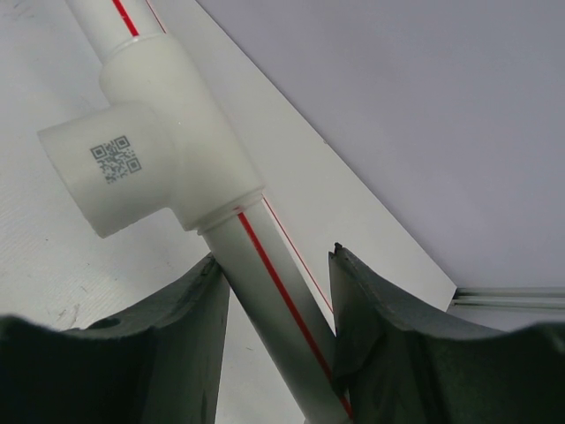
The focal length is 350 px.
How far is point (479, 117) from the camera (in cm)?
42.8
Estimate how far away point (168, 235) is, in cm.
47.8
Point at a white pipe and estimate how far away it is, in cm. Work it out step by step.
Location: (245, 243)
Opposite edges: (260, 335), (316, 304)
Size in pixels = sqrt((316 - 260)**2 + (335 - 304)**2) = 64 px
Actual size ~ 2.3 cm
Depth = focal length * actual size / size in pixels = 350 * 2.3 / 64 = 12.6 cm
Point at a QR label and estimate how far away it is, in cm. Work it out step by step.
Location: (116, 158)
Opposite edges: (108, 142), (125, 176)
Size in pixels = sqrt((125 - 108)**2 + (176 - 142)**2) = 38 px
Actual size ~ 1.1 cm
Depth = focal length * actual size / size in pixels = 350 * 1.1 / 38 = 10.1 cm
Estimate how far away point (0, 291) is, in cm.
38.8
